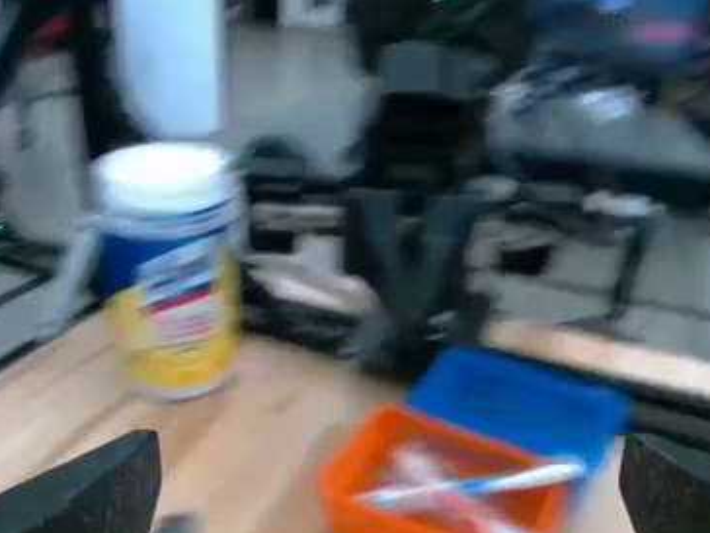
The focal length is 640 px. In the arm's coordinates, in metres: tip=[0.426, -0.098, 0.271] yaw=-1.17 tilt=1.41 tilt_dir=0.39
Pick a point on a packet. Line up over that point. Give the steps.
Packet: at (461, 483)
Going straight down, the gripper lands: below the image
Offset right in the image ≈ 0.094 m
Offset up in the image ≈ 0.253 m
Image right, in the arm's axes = (cos(yaw), sin(yaw)) = (cos(-1.17), sin(-1.17)) = (0.390, -0.921)
Image up, in the arm's axes = (-sin(yaw), cos(yaw)) = (0.921, 0.390)
Move = offset right · image right + offset up · image up = 0.094 · (0.390, -0.921) + 0.253 · (0.921, 0.390) = (0.270, 0.012) m
Goal = tip + move = (0.426, -0.098) + (0.270, 0.012) = (0.696, -0.086) m
Distance to move = √(0.270² + 0.012²) = 0.270 m
Lined up to begin with (within 0.02 m)? 0.270 ≥ 0.02, so no
